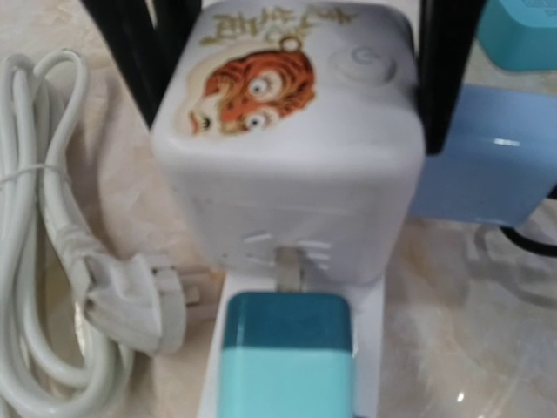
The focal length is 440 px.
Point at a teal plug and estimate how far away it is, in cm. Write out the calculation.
Position in the image: (287, 366)
Edge pixels: (221, 355), (352, 355)
Span in the image = 352 - 221 = 131 px
True span ≈ 2.5 cm
Depth = focal length · true span / span in the image = 440 · 2.5 / 131 = 8.4 cm
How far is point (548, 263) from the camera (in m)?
0.16
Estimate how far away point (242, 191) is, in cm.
8.9
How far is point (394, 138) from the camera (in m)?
0.08
